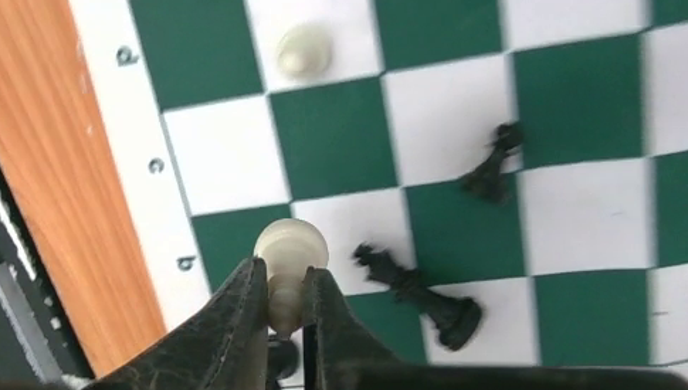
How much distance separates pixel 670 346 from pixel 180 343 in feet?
0.589

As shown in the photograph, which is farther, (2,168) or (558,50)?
(2,168)

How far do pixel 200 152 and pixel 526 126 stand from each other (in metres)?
0.104

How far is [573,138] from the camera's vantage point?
0.188 metres

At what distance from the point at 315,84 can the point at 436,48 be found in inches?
1.49

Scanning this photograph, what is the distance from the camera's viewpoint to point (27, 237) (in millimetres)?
223

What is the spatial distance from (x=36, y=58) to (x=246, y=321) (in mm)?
143

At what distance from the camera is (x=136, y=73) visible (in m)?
0.195

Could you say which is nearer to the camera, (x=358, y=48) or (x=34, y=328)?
(x=358, y=48)

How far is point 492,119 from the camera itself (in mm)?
189

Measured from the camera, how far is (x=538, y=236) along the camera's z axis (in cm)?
20.0

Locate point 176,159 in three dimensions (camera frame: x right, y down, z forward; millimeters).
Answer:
(-57, -12, 203)

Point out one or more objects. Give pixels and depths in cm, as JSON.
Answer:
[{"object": "white pawn", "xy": [304, 51], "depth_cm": 18.6}]

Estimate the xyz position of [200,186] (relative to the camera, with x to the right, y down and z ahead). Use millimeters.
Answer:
(-49, -3, 206)

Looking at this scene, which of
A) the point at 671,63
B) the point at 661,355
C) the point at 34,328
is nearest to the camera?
the point at 671,63

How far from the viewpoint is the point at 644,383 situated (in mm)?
35

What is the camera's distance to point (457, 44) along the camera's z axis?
7.18 inches

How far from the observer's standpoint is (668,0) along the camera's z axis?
173mm
